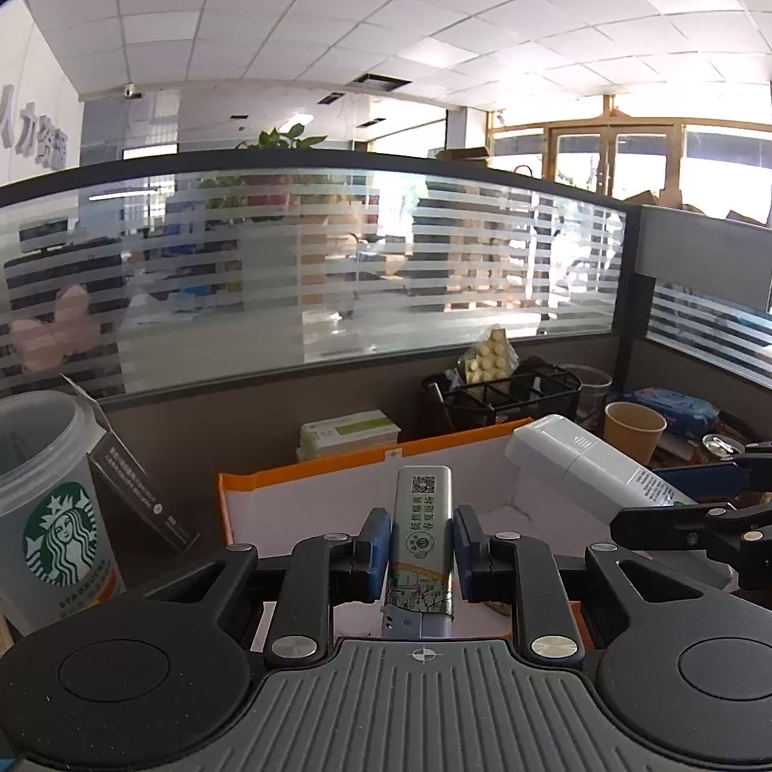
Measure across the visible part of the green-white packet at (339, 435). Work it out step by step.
Physical size: about 10.5 cm
Opposite edges: (299, 443), (396, 425)
Apparent size = sqrt((396 - 299)^2 + (443 - 425)^2) = 99 px
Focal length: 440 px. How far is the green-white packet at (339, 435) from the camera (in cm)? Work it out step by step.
Depth = focal length * physical size / apparent size = 440 * 10.5 / 99 = 46.7 cm
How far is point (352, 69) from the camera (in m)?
3.44
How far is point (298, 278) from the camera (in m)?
0.41
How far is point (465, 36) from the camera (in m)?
2.61
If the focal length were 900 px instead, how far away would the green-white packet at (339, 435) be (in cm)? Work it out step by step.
Depth = focal length * physical size / apparent size = 900 * 10.5 / 99 = 95.5 cm
